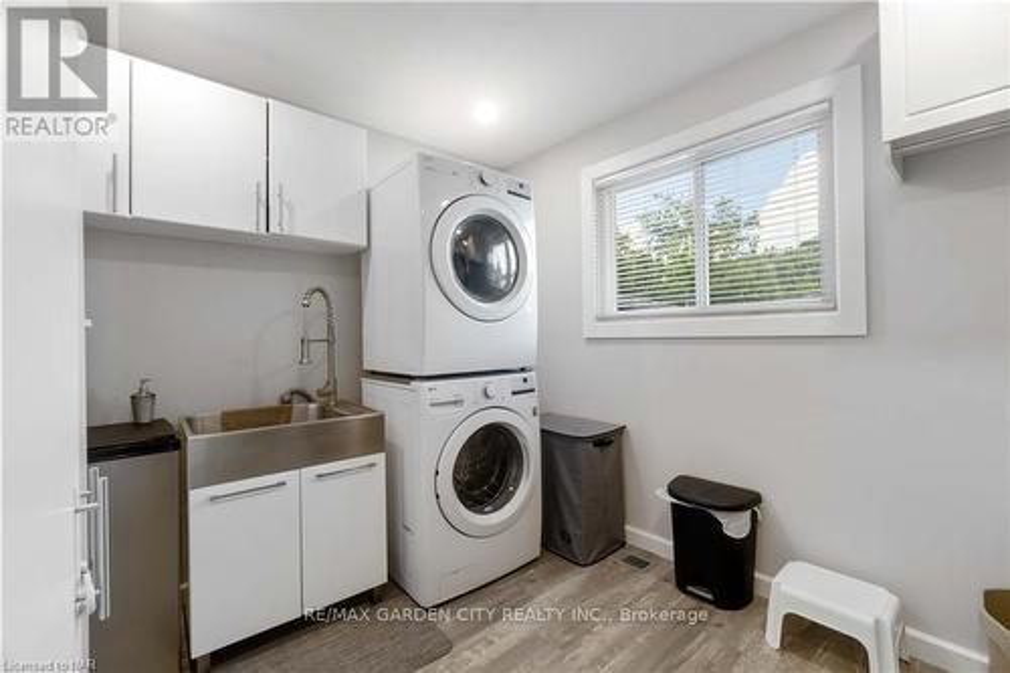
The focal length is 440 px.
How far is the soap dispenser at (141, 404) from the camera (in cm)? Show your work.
Endpoints: (143, 378), (143, 424)
True size ≈ 18.8 cm
Size in the image = 424 - 378 = 46 px
Depth = focal length * true size / size in the image = 440 * 18.8 / 46 = 179.8 cm
